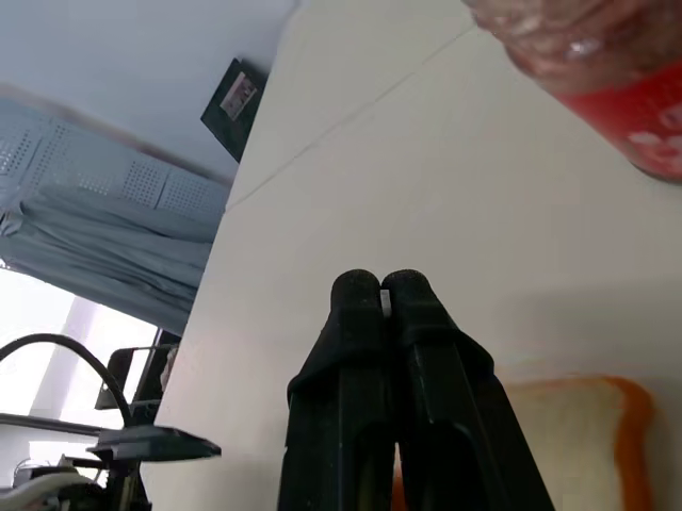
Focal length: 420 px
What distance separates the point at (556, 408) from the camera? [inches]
roughly 4.4 inches
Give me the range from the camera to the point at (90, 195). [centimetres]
roughly 112.5 centimetres
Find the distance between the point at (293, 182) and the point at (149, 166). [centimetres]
roughly 101.7 centimetres
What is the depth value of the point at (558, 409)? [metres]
roughly 0.112 metres
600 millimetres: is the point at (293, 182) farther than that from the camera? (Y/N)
N
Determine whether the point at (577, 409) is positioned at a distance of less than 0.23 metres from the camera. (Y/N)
Y
